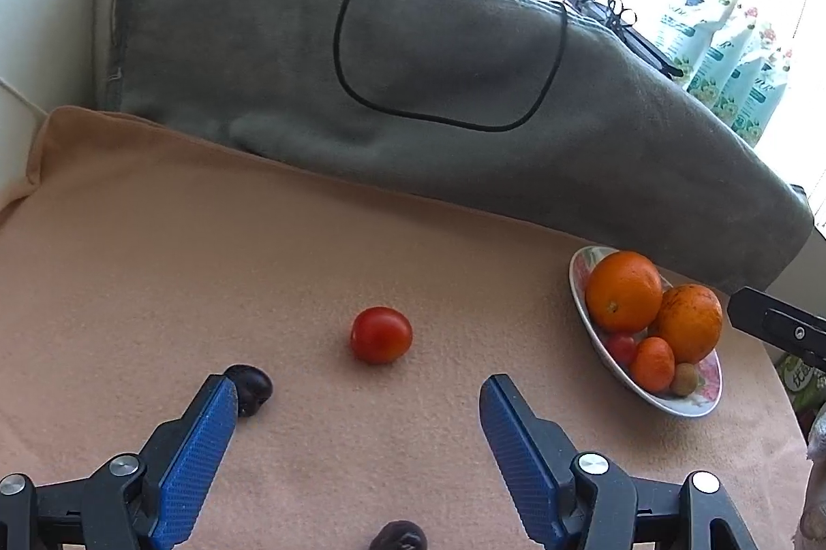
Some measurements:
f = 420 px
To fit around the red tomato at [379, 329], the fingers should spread 33 mm.
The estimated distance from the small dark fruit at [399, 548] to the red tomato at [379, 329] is 110 mm.
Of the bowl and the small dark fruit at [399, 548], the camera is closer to the small dark fruit.
